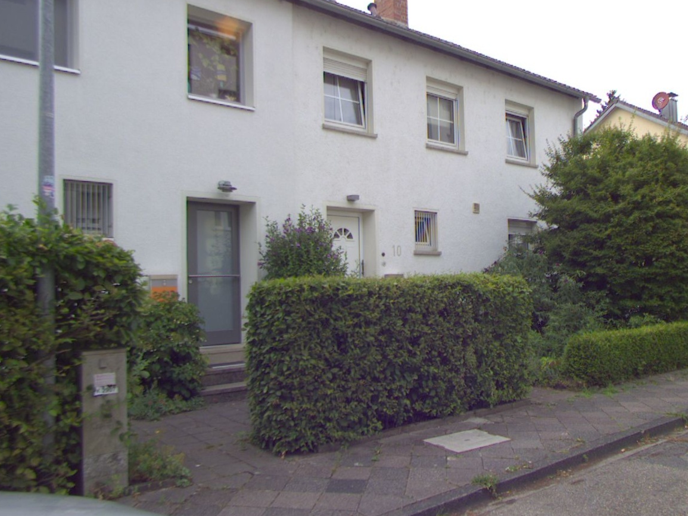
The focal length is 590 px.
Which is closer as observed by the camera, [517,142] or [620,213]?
[620,213]

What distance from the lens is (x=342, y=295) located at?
18.1 ft

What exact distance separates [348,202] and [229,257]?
7.61 ft

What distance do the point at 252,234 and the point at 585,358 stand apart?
207 inches

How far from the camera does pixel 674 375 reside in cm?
845

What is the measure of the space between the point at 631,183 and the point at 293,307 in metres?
7.16

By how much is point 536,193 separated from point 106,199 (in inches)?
311

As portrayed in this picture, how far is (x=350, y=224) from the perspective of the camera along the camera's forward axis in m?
10.8

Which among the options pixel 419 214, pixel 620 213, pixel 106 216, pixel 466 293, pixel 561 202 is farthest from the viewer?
pixel 419 214

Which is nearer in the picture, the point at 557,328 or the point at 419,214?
the point at 557,328

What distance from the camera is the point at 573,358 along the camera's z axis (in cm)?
801

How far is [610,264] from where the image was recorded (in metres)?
9.94

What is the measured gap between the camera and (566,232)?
412 inches

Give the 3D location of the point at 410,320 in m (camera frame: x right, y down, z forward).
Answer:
(0.69, 0.61, 6.00)

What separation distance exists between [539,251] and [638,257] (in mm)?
1697

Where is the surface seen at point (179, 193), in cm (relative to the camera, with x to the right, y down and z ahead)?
(-231, -88, 871)

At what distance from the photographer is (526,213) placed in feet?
43.5

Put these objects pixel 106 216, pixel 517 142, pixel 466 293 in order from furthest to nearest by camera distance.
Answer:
pixel 517 142 → pixel 106 216 → pixel 466 293

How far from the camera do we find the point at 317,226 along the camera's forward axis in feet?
30.2

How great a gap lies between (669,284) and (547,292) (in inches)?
81.4

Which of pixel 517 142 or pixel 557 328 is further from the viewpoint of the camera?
pixel 517 142

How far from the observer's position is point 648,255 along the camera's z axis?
999 centimetres

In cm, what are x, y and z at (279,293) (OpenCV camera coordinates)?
(-56, 30, 532)
